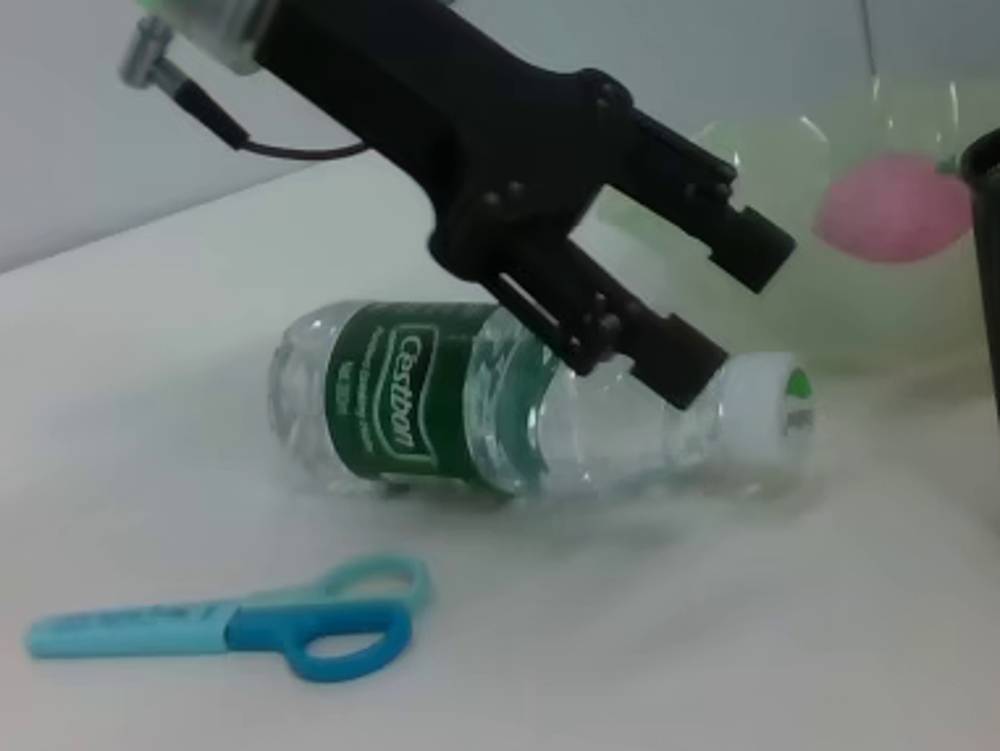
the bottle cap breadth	0.028 m
